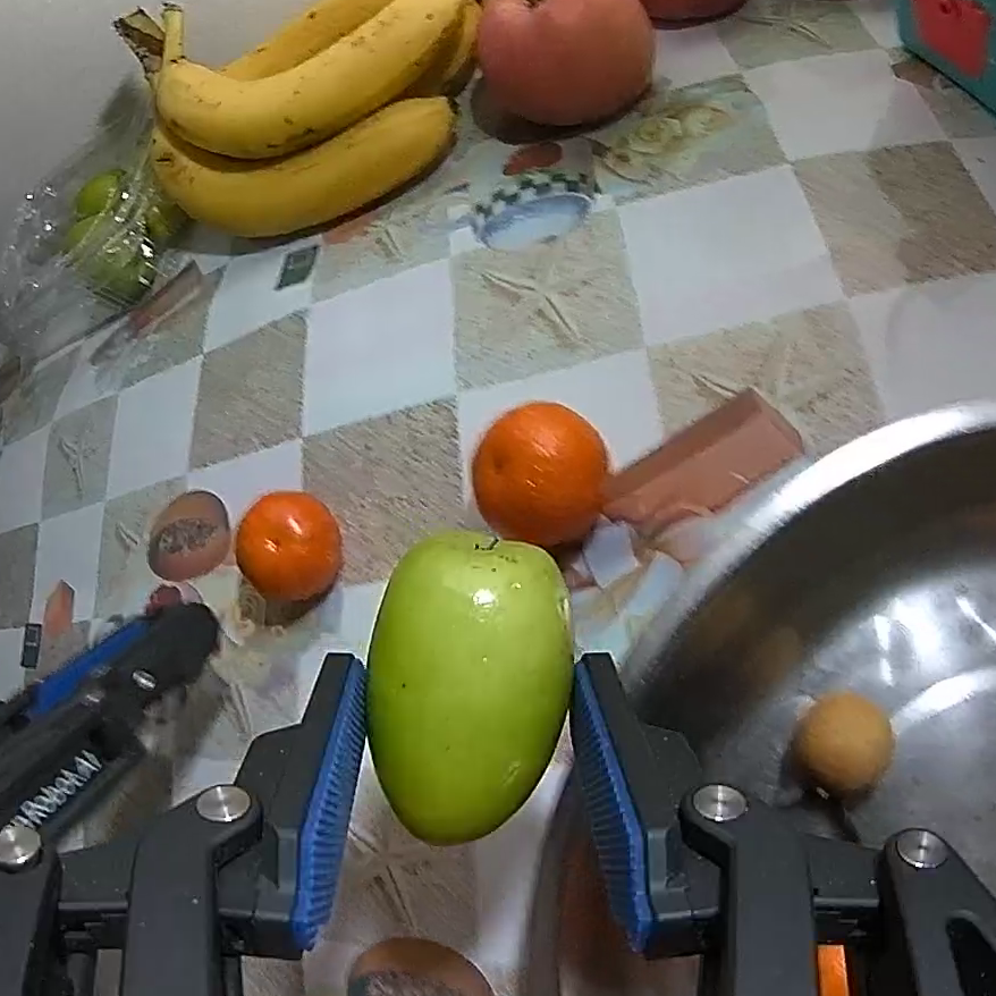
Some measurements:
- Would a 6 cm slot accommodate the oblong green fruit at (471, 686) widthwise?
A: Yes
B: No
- A
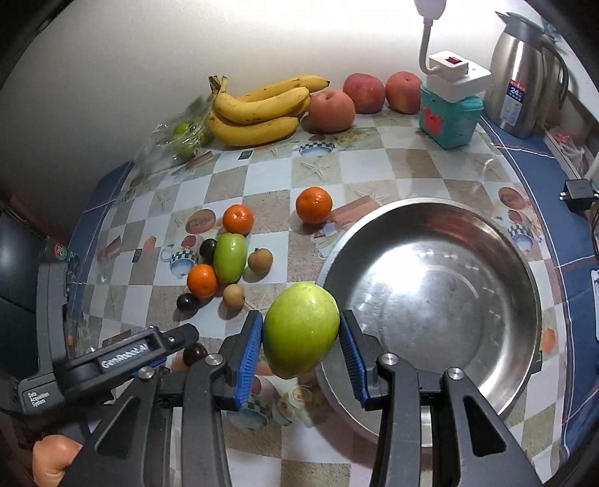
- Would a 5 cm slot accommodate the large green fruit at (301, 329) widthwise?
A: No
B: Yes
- B
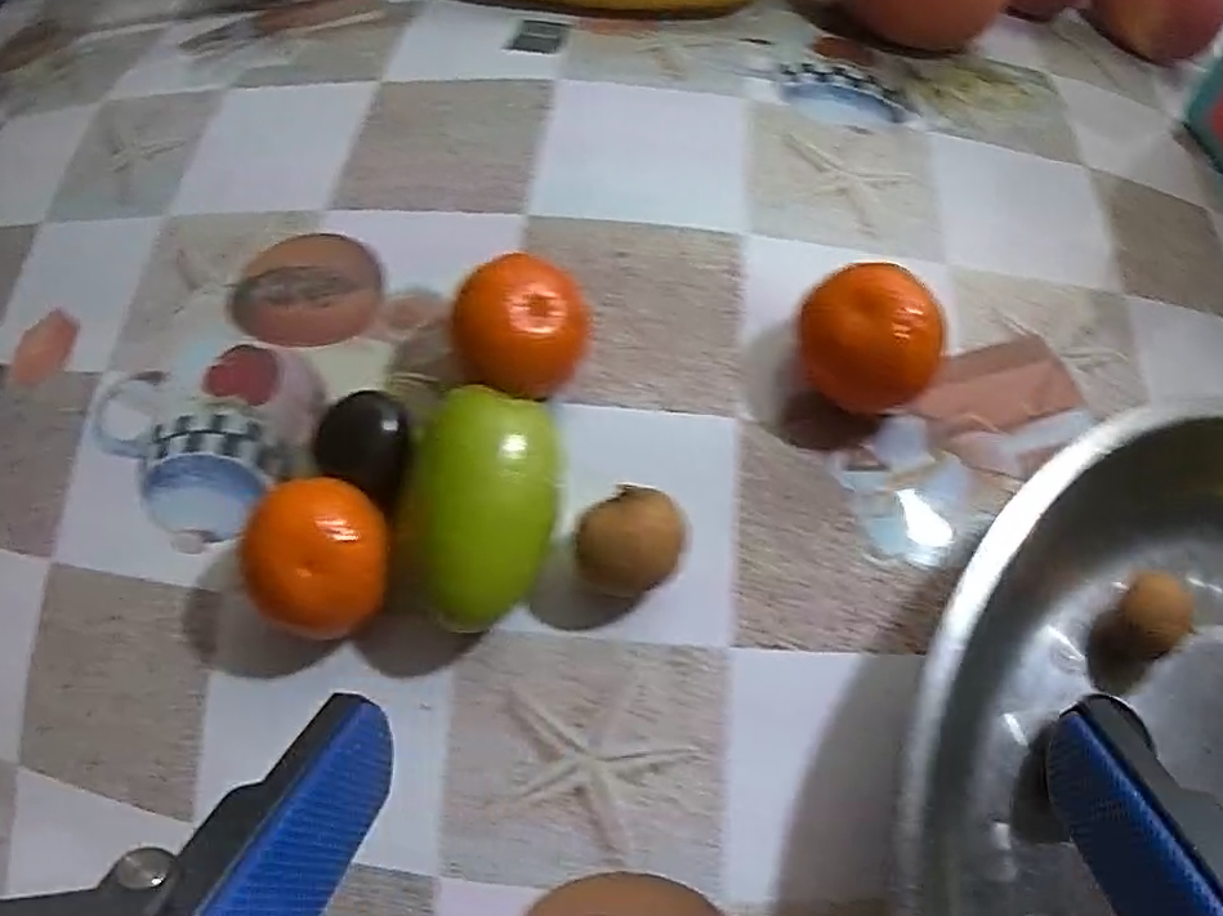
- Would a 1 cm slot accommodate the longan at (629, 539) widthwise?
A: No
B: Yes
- A
